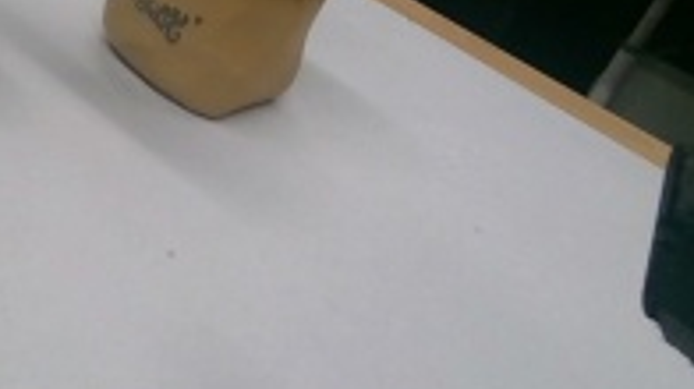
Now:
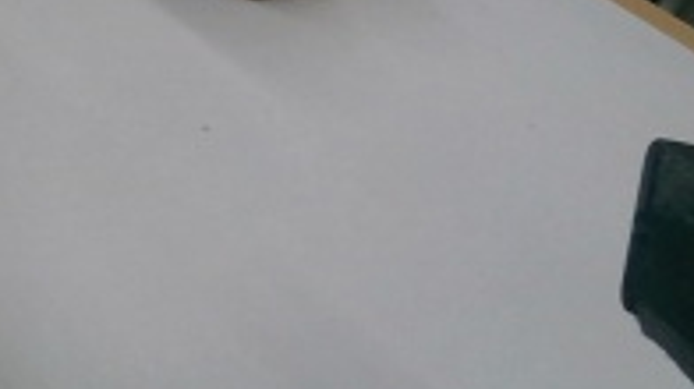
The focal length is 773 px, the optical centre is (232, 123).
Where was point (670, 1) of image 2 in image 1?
[603, 88]
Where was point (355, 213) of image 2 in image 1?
[317, 331]
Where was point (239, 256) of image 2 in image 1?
[208, 382]
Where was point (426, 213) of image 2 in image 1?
[385, 326]
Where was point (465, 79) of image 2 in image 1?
[415, 188]
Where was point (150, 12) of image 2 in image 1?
[114, 138]
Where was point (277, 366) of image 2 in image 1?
out of view
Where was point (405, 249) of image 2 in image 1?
[366, 364]
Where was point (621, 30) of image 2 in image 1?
[557, 129]
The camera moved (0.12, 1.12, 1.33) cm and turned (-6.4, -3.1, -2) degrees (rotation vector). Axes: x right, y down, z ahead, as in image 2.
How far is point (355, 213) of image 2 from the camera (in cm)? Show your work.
In image 1: (317, 331)
Lens distortion: small
With the camera's turn undone = (317, 331) rotated by (6.4, 3.1, 2) degrees = (351, 245)
Disparity in y = 245 − 213 = 32 px
Pixels from centre = 245 − 123 = 122 px
Depth = (focal length × move down − pixels from centre × move ahead) ÷ disparity = (773 × 1.12 − 122 × 1.33) ÷ 32 = (865.76 − 162.26) ÷ 32 = 703.5 ÷ 32 = 22.0 cm
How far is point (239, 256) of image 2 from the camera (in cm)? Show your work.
In image 1: (208, 382)
Lens distortion: small
With the camera's turn undone = (208, 382) rotated by (6.4, 3.1, 2) degrees = (243, 289)
Disparity in y = 289 − 256 = 33 px
Pixels from centre = 289 − 123 = 166 px
Depth = (focal length × move down − pixels from centre × move ahead) ÷ disparity = (773 × 1.12 − 166 × 1.33) ÷ 33 = (865.76 − 220.78) ÷ 33 = 644.98 ÷ 33 = 19.5 cm
